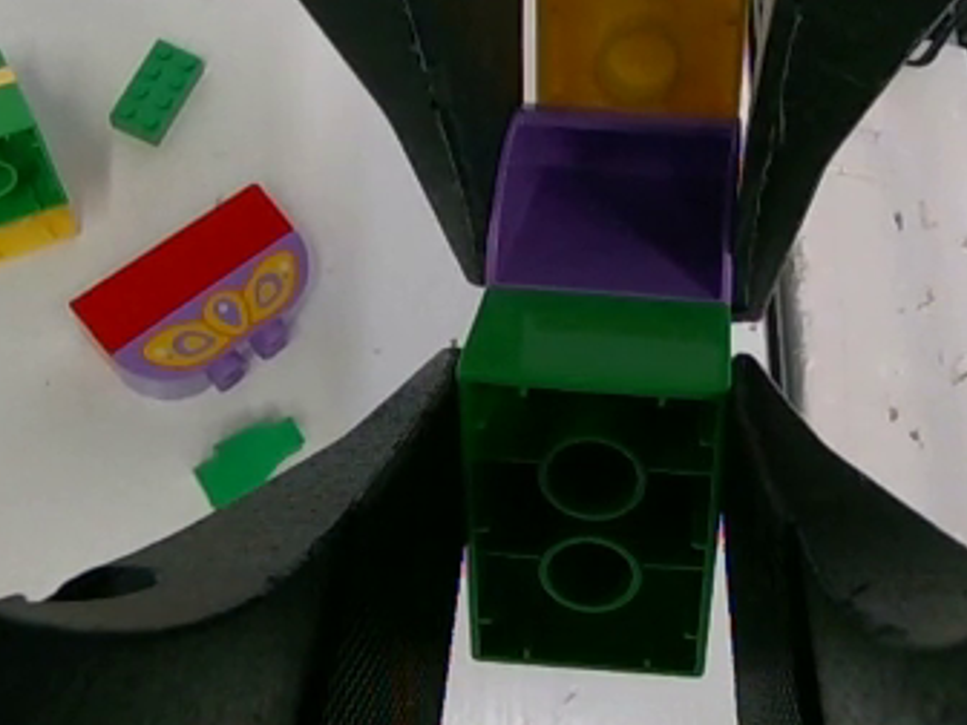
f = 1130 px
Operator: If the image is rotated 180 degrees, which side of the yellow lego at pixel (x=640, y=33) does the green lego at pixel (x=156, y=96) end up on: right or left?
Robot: Right.
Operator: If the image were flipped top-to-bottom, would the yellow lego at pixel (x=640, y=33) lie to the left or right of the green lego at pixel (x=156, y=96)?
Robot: Right.
